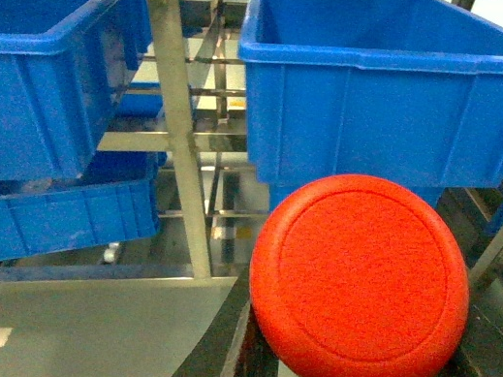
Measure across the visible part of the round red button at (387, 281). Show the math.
Physical span ≈ 3.8 cm
Endpoints: (249, 281), (467, 281)
Apparent span = 467 - 249 = 218 px
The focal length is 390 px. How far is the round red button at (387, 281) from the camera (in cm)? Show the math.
Depth = focal length · physical span / apparent span = 390 · 3.8 / 218 = 6.8 cm
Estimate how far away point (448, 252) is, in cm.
6.9
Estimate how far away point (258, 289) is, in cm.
6.7
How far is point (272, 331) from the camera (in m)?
0.065
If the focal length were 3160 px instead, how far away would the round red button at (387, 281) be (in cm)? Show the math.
Depth = focal length · physical span / apparent span = 3160 · 3.8 / 218 = 55.1 cm
